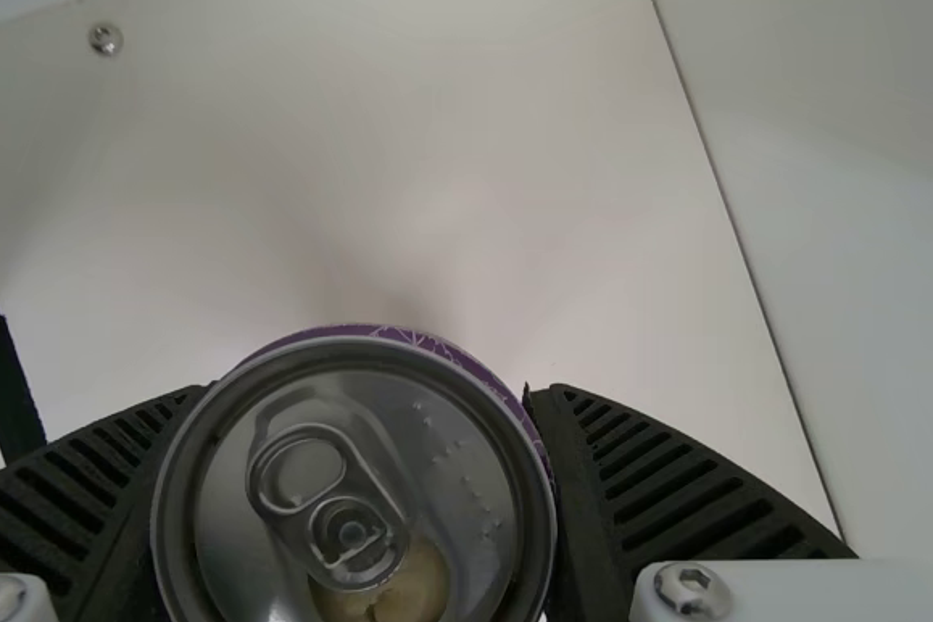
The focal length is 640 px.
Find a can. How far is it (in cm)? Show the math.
Pixel: (353, 514)
Opposite edges: (152, 530), (555, 530)
Span in the image = 555 − 152 = 403 px
Actual span ≈ 5.4 cm
Depth = focal length × actual span ÷ span in the image = 640 × 5.4 ÷ 403 = 8.6 cm
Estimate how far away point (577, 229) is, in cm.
25.9
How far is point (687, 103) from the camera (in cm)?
26.1
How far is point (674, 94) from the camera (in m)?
0.261
